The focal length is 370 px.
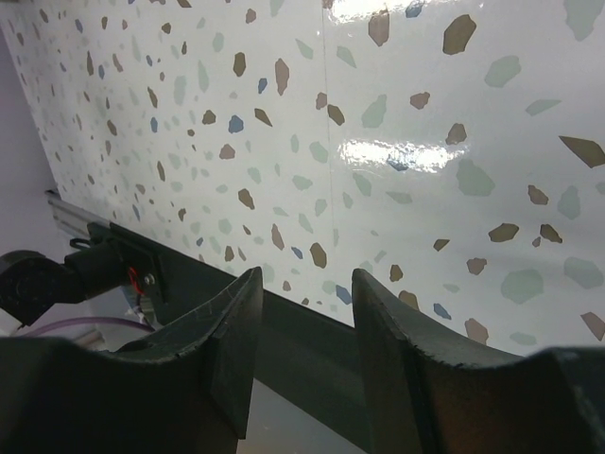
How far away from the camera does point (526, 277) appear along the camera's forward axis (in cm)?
17.4

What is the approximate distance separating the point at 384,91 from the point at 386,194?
2.14 inches

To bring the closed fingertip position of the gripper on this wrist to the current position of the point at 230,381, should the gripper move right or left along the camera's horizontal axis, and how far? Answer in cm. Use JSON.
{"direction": "left", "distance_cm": 1.8}

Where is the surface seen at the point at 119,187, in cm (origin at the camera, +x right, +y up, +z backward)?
(-23.3, 5.5, -45.1)

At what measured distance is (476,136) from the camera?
0.167 metres

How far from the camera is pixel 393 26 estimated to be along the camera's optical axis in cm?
17.3

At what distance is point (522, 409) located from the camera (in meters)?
0.037

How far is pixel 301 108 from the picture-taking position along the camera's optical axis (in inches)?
8.91

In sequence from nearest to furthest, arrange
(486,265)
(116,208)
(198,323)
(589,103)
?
1. (198,323)
2. (589,103)
3. (486,265)
4. (116,208)

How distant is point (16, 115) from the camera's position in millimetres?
596

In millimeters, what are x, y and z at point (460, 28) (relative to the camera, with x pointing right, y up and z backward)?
(64, 86, -156)

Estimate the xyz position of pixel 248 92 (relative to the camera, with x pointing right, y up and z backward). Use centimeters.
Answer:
(-4.2, 9.5, -25.1)

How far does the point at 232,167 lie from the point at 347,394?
0.648 ft

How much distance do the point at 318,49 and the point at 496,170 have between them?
0.114m

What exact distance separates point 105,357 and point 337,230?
20.5 centimetres

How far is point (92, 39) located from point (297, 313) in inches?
13.36

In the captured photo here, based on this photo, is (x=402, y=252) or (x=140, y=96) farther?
(x=140, y=96)

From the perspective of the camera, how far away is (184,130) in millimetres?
316

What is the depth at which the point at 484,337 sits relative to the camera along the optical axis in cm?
19.9

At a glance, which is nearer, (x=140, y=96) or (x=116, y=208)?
(x=140, y=96)

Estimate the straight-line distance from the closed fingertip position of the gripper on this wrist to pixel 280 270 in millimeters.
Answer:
149

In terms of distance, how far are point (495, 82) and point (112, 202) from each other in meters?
0.471

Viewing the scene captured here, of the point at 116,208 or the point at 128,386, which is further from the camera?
the point at 116,208

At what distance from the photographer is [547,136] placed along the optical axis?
0.149 metres

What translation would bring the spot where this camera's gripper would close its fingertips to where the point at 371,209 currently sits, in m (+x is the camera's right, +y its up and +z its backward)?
(0.038, 0.032, -0.069)

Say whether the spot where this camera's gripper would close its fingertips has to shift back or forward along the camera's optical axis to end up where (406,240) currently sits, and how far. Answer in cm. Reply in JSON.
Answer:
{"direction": "forward", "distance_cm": 6.1}

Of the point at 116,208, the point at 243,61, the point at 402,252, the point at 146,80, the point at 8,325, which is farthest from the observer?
the point at 116,208
